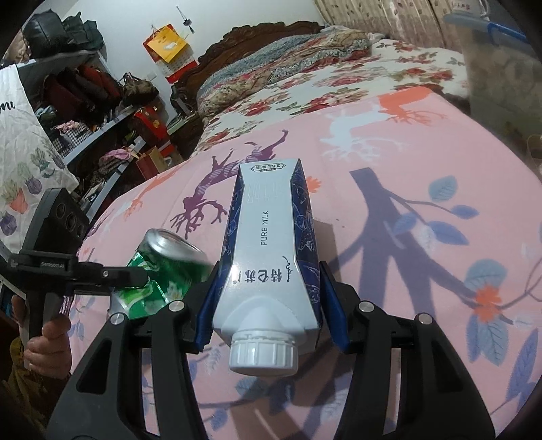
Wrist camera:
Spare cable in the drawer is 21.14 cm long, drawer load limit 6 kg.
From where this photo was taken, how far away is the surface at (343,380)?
9.0 centimetres
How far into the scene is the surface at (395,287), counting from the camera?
11.5 centimetres
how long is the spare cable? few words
21.14 cm
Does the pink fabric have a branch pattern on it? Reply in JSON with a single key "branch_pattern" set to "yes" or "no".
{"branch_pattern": "yes"}
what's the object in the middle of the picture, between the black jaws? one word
Bottle
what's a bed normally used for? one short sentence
A bed is used for sleeping or resting on.
